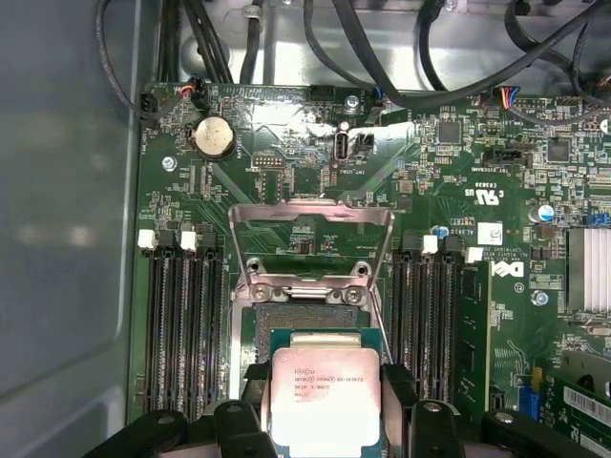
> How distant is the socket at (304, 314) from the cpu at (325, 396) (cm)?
About 5.3 cm
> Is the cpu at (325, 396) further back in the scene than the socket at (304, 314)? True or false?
False
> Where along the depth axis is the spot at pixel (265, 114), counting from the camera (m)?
About 0.200 m
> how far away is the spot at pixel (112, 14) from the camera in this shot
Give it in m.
About 0.170 m
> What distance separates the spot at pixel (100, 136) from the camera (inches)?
About 6.5 in
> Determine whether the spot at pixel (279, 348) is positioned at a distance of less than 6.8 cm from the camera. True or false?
False
